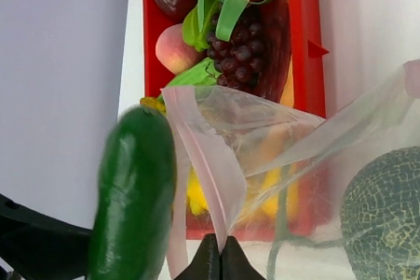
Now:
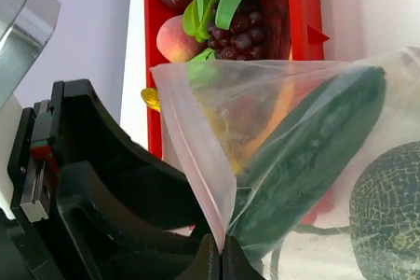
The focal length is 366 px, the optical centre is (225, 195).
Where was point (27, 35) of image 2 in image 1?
moved
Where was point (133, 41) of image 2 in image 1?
[130, 46]
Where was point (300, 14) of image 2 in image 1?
[301, 29]
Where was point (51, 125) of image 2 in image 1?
moved
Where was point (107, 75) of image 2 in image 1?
[103, 79]
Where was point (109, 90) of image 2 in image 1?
[105, 94]
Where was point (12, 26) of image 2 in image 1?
moved
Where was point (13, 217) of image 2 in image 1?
moved
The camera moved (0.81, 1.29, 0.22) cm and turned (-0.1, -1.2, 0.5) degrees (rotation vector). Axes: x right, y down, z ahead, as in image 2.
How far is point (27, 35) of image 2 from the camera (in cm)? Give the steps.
Match in image 1: it moved, so can't triangulate
Depth by eye: about 10.6 cm
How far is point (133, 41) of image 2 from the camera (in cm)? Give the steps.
Match in image 1: (130, 46)
Lens distortion: small
With the camera's turn undone = (130, 46) rotated by (0.1, 1.2, -0.5) degrees = (137, 47)
Shift in y = 47 - 41 = 6 px, too small to triangulate
Depth by eye: about 76.3 cm
